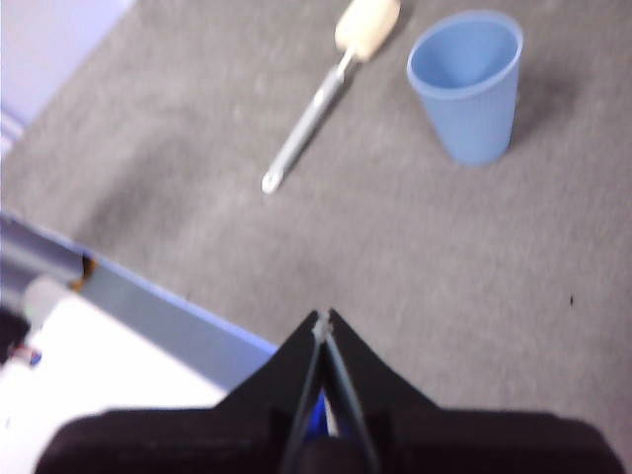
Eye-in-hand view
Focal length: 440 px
Would pushing the grey handle to the left, as seen from the camera, move it toward the cup?
A. yes
B. no
Answer: B.
Seen by the camera, which item is not farther left, the grey handle or the cup?
A. the grey handle
B. the cup
Answer: B.
